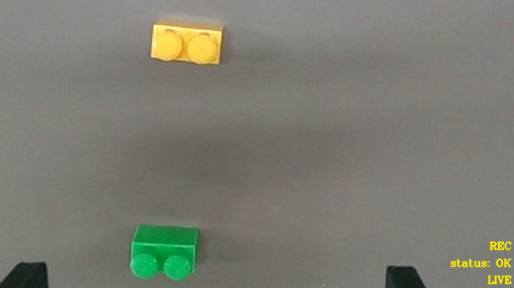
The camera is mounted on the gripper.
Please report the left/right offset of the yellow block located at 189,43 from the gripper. Looks like 50 millimetres to the left.
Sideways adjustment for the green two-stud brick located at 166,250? 78 millimetres to the left, roughly.
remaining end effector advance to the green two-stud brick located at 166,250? Roughly 385 millimetres.
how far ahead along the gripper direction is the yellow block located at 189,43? Looks like 359 millimetres.
